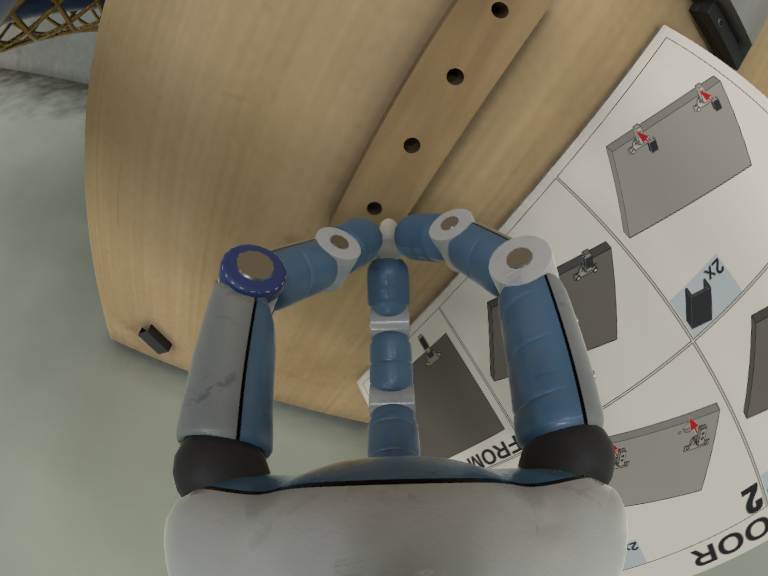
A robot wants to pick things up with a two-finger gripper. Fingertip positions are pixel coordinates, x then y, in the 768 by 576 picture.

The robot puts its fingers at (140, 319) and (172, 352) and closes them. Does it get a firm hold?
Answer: Yes

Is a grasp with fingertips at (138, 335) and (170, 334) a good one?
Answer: Yes

